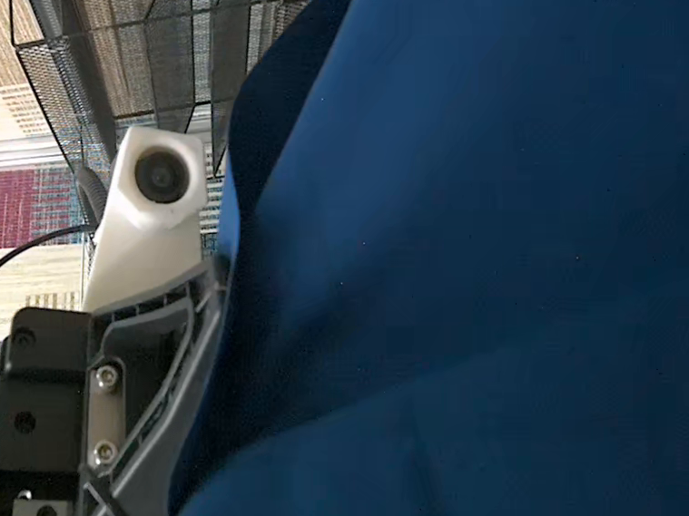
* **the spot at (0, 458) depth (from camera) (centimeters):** 16.0
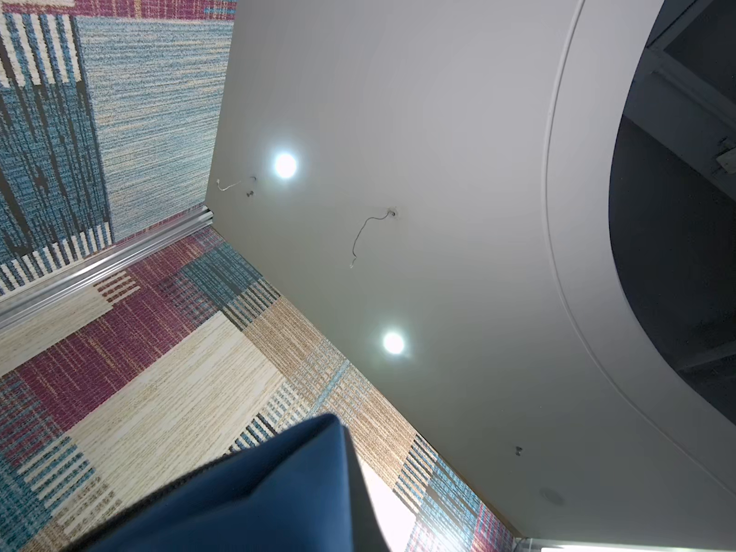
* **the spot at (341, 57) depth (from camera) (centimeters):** 149.7
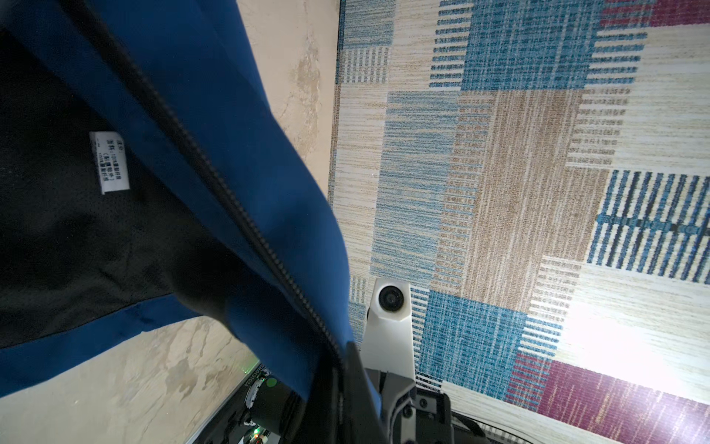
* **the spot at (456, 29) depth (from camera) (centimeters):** 47.6
